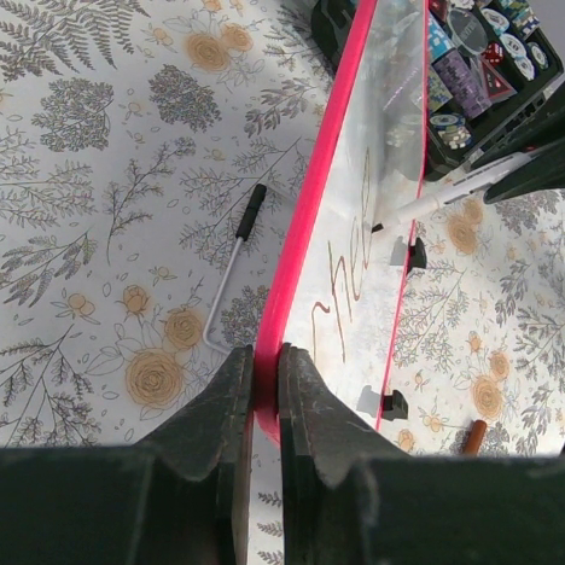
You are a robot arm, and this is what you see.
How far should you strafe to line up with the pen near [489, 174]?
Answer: right by 10.4 centimetres
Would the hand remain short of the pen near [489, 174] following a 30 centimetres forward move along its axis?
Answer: no
